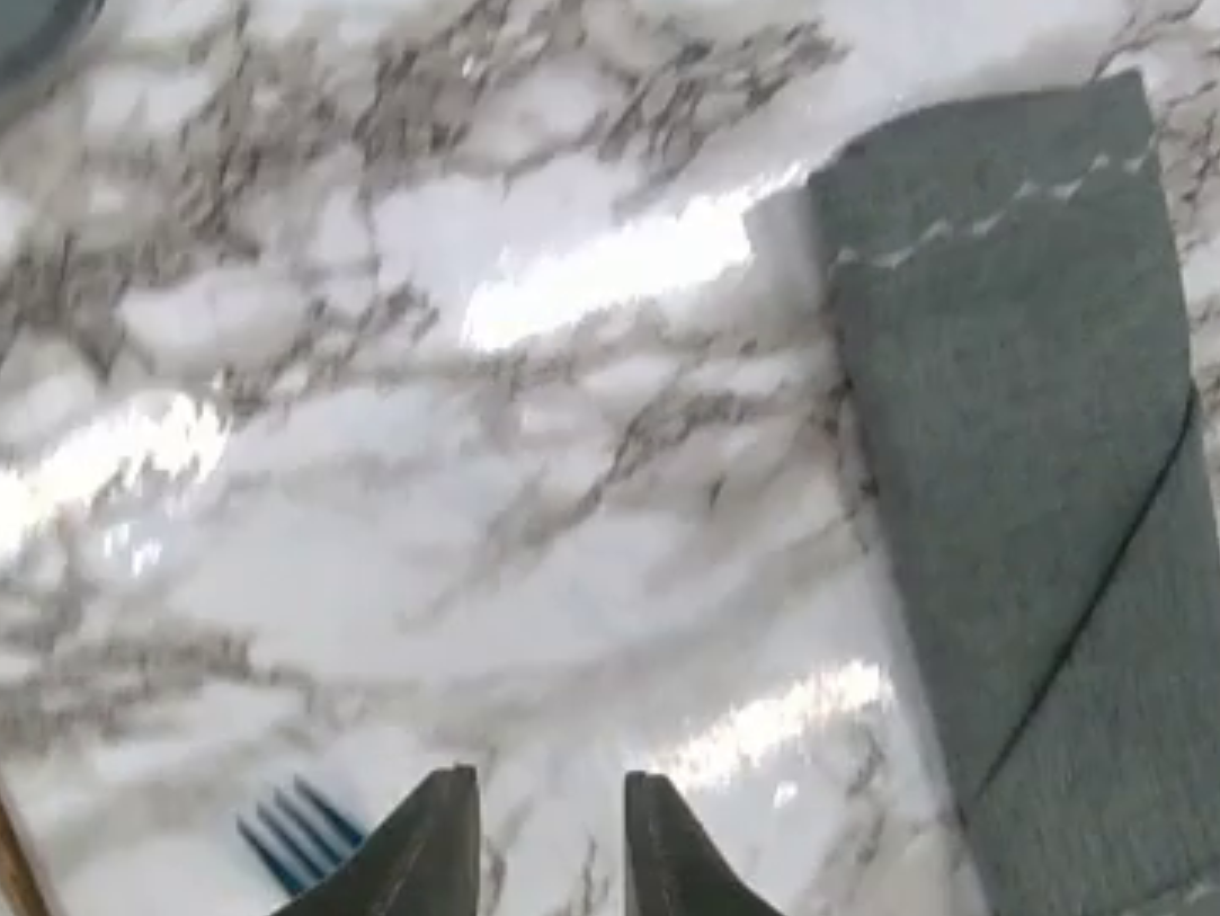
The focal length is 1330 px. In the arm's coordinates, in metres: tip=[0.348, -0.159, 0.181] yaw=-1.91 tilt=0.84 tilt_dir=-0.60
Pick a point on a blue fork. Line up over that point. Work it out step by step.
Blue fork: at (299, 836)
Going straight down, the gripper lands at: (381, 663)
Gap right in the picture ≈ -0.020 m
Gap up in the picture ≈ -0.040 m
Picture right, in the arm's axes = (cos(yaw), sin(yaw)) = (cos(-1.91), sin(-1.91)) = (-0.333, -0.943)
Picture up, in the arm's axes = (-sin(yaw), cos(yaw)) = (0.943, -0.333)
Move = gap right × picture right + gap up × picture up = -0.020 × (-0.333, -0.943) + (-0.040) × (0.943, -0.333) = (-0.031, 0.032) m
Target = tip + move = (0.348, -0.159) + (-0.031, 0.032) = (0.317, -0.127) m
Length of the move = √((-0.031)² + 0.032²) = 0.045 m
Lined up to begin with (within 0.02 m)? 0.045 ≥ 0.02, so no
